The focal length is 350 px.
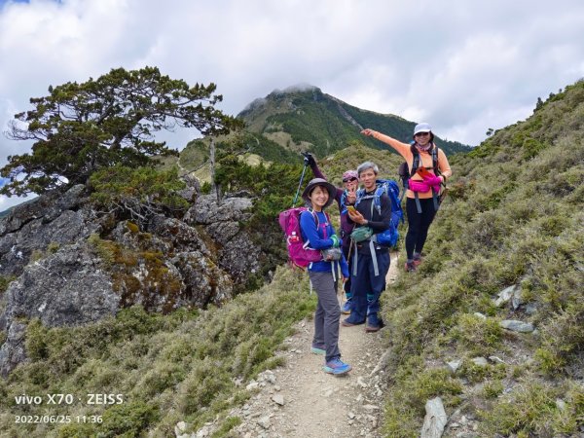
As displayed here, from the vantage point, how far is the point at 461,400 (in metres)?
3.69

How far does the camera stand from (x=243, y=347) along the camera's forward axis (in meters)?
6.84

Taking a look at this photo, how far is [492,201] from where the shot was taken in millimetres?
8719

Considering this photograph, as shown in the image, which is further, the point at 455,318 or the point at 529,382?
the point at 455,318

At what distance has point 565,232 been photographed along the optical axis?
15.4ft

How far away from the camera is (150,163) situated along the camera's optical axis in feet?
67.3

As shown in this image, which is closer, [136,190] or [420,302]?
[420,302]

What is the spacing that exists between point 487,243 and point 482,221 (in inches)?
24.6

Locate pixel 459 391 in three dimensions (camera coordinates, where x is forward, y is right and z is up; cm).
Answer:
(380, 185, -191)

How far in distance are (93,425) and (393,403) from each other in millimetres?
5926

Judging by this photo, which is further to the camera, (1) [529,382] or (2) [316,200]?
(2) [316,200]

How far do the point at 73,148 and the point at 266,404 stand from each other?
17961 mm

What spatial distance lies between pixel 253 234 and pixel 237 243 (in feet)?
3.30

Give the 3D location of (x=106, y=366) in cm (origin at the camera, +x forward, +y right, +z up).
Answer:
(967, -520, -413)

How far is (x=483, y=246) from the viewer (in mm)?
6352

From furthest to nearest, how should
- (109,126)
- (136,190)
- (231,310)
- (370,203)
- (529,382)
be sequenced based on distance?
(109,126)
(136,190)
(231,310)
(370,203)
(529,382)

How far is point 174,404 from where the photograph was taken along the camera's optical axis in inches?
253

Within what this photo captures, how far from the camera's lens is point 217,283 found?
14188 mm

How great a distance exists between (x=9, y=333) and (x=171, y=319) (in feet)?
17.6

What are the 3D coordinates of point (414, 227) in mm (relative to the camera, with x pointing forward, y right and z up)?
(7012, 2483, -168)

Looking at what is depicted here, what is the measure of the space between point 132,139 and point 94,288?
35.5 ft

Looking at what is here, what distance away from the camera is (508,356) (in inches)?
154

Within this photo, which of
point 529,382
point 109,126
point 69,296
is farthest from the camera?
point 109,126
